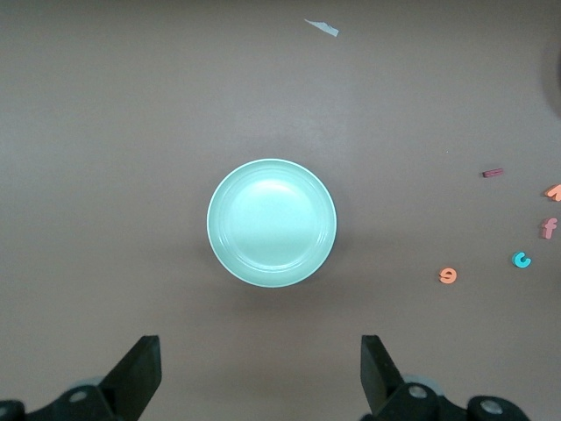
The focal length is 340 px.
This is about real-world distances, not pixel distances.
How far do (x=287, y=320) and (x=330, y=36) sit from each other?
449mm

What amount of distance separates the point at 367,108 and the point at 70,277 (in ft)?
1.807

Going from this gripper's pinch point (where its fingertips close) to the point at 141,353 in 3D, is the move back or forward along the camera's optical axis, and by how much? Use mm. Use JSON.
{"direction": "back", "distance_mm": 33}

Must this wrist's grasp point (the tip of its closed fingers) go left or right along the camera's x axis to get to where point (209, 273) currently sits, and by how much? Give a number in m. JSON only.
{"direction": "left", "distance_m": 0.110}

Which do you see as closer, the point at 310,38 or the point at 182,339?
the point at 310,38

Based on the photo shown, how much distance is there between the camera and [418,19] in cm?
50.2

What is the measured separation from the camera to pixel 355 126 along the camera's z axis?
0.521 metres

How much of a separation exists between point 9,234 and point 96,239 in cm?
14.6

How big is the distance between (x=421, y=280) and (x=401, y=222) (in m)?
0.100

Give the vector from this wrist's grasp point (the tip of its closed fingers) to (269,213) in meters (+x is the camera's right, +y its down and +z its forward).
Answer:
(-0.011, -0.063, 0.368)

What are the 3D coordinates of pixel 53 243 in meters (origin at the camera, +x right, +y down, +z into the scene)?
(-0.375, 0.048, 0.551)

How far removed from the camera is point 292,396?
0.570 metres

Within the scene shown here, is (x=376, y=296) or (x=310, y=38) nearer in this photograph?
(x=310, y=38)

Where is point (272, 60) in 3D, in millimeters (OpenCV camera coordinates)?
(-17, -232, 513)

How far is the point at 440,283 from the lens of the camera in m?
0.544

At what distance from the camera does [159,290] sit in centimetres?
55.6

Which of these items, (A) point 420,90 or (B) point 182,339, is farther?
(B) point 182,339

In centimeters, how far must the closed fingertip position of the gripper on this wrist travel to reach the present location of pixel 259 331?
41.7

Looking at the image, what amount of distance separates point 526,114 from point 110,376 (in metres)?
0.622

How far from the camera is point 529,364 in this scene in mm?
555

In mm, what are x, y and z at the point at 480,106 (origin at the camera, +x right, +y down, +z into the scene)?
(301, -164, 513)

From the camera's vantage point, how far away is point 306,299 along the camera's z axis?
1.810 ft

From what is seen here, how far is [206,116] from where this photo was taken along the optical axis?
0.524 m

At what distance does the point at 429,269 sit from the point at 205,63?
18.72 inches

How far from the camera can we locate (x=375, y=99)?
515 millimetres
